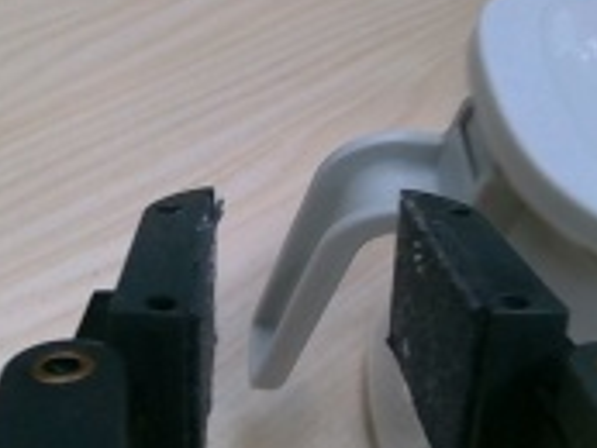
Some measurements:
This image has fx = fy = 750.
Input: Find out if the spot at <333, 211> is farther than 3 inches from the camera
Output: yes
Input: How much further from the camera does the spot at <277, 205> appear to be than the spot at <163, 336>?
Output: 7.1 inches
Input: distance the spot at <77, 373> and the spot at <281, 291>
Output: 4.2 inches
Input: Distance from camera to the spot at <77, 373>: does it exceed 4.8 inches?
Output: no
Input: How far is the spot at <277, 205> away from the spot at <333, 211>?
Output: 3.8 inches
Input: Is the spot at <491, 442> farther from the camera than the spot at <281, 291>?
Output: no
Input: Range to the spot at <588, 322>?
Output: 4.7 inches
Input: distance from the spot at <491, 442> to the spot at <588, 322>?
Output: 1.7 inches
